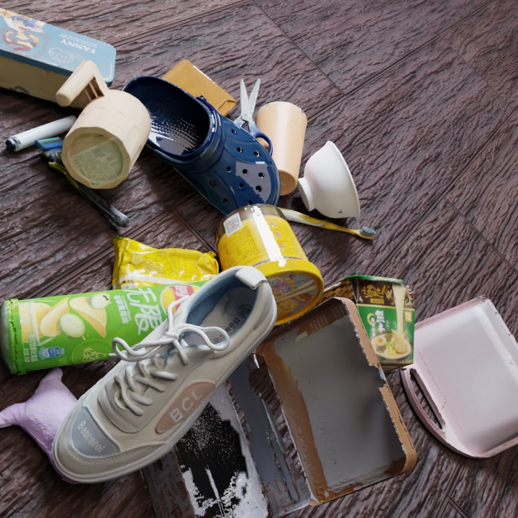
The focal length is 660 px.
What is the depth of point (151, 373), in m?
0.523
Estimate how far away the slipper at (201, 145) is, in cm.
84.5
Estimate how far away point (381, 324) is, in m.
0.775
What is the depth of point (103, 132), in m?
0.721
